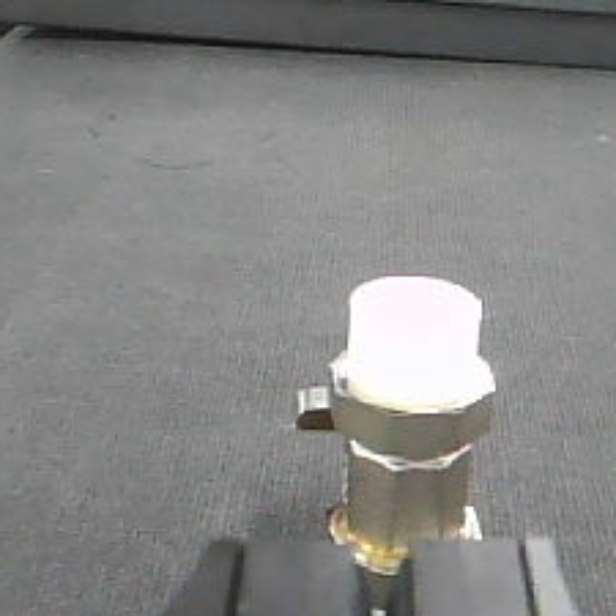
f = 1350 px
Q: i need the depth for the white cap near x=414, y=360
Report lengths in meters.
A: About 0.306 meters
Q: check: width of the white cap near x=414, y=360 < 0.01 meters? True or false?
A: False
